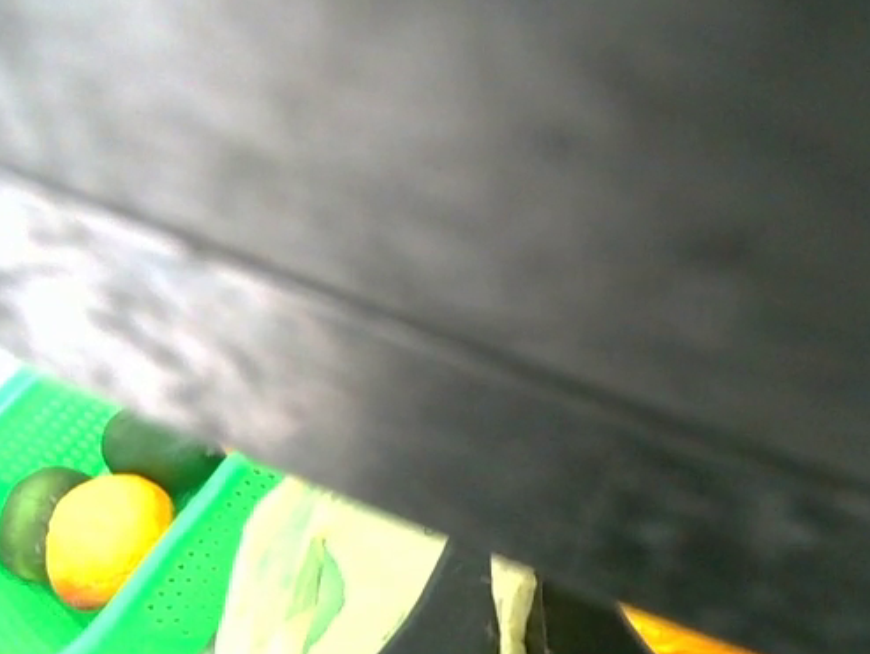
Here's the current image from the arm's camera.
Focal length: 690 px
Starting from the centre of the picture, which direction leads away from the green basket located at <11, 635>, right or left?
right
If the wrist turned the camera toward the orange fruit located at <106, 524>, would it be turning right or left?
left
